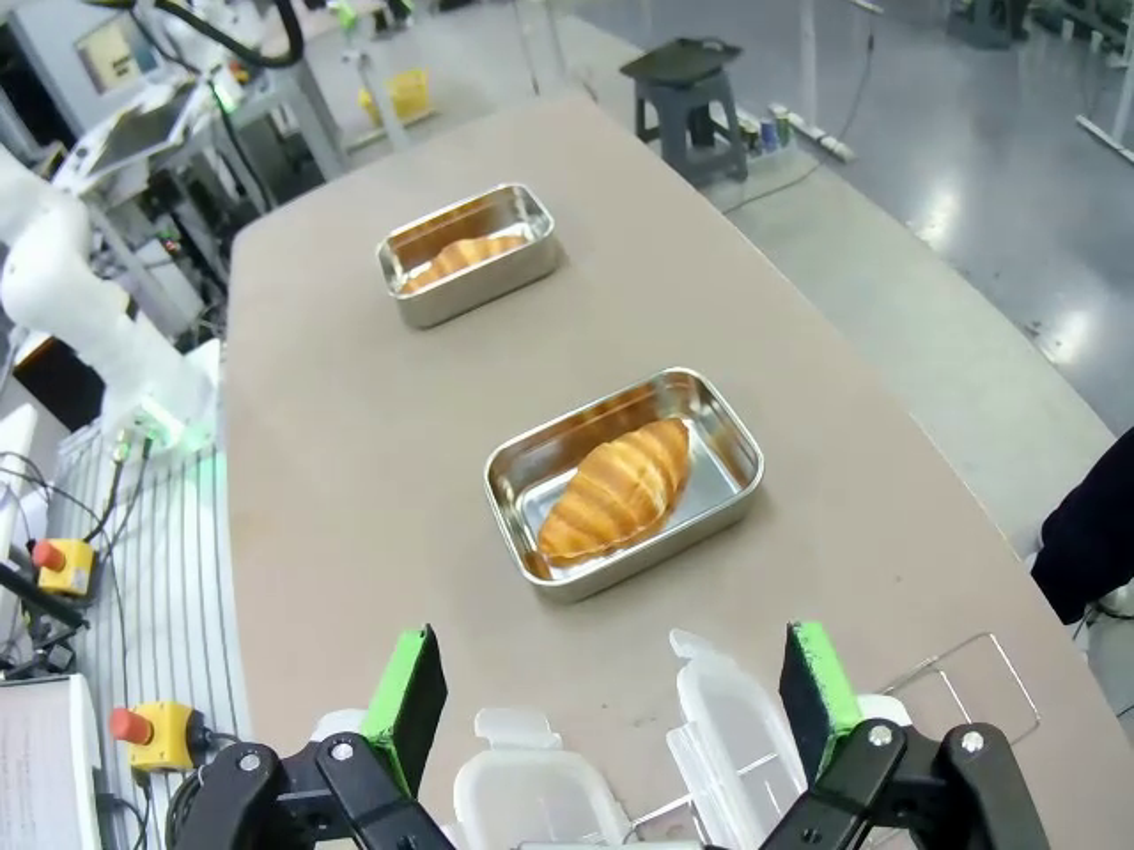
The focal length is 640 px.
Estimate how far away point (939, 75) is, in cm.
240.6
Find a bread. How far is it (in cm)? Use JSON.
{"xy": [621, 496], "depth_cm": 45.3}
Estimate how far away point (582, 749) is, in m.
0.394
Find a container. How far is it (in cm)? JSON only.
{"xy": [528, 470], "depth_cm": 50.2}
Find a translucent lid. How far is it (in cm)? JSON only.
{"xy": [525, 788], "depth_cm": 29.3}
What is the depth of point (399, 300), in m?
0.616
